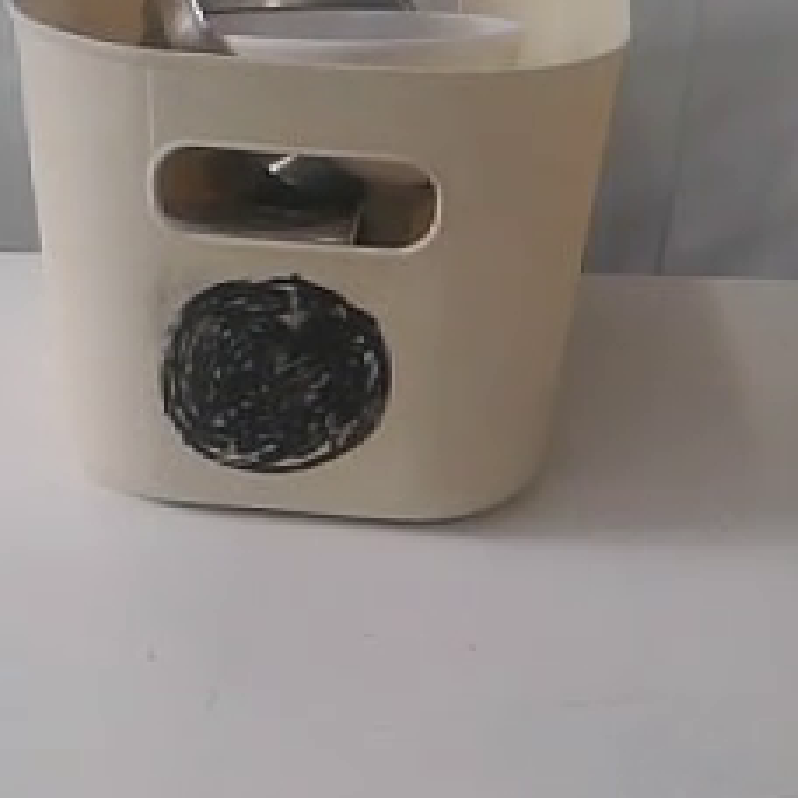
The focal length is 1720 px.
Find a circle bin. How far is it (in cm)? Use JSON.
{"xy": [288, 369], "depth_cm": 57.9}
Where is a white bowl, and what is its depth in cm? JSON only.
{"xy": [295, 26], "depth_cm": 63.4}
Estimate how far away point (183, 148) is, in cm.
55.4
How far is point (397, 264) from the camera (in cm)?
56.3
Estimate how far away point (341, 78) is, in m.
0.54
